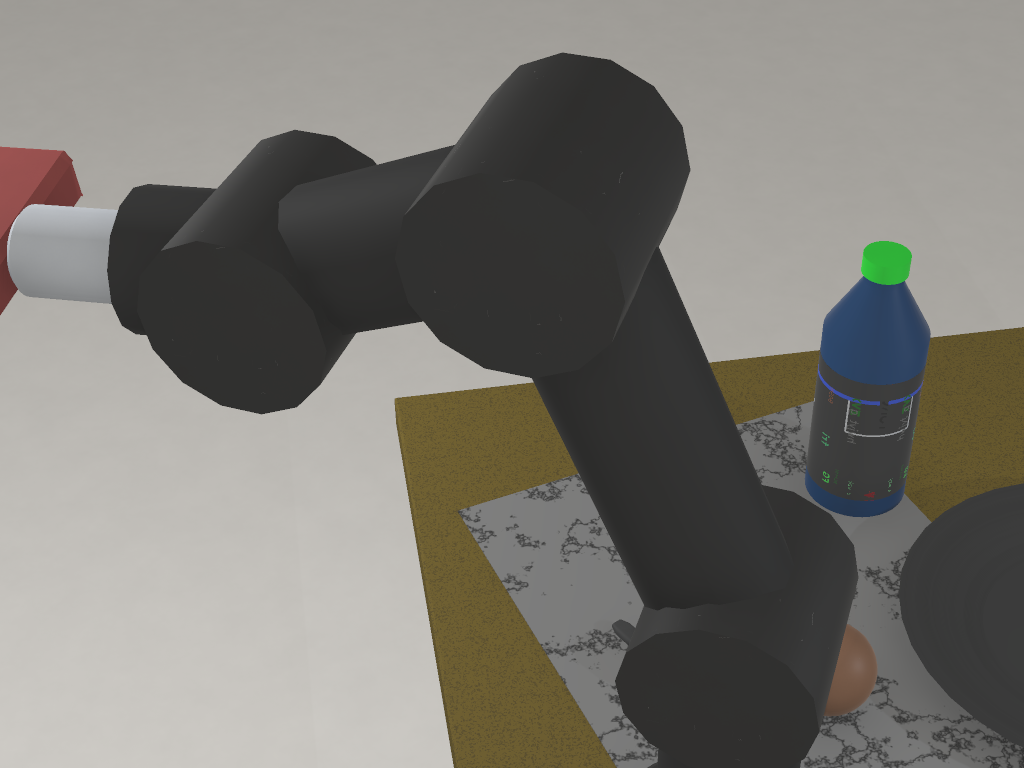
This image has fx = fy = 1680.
<question>Distance of the bottle seen at <868, 389> from camera < 80 inches? Reply YES or NO.</question>
<answer>YES</answer>
<question>Checking: how far is the spot at <1008, 566> from my camera right now?</question>
<answer>43.0 inches</answer>
<question>Quick one: the spot at <235, 378> nearer the lens than the spot at <900, 329>? Reply YES or NO.</question>
<answer>YES</answer>
<question>From where the camera stands, is the spot at <435, 138> or the spot at <901, 422> closer?</question>
<answer>The spot at <901, 422></answer>
<question>Say the depth of the spot at <951, 365>.</question>
<answer>50.1 inches</answer>
